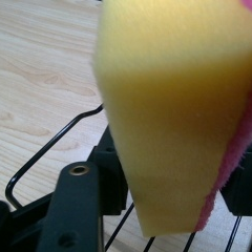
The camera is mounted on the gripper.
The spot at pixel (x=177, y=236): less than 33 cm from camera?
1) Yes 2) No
1
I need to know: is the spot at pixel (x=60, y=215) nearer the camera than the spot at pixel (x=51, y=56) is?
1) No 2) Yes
2
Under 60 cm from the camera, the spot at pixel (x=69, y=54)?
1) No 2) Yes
2
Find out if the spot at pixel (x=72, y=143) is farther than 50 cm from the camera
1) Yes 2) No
2
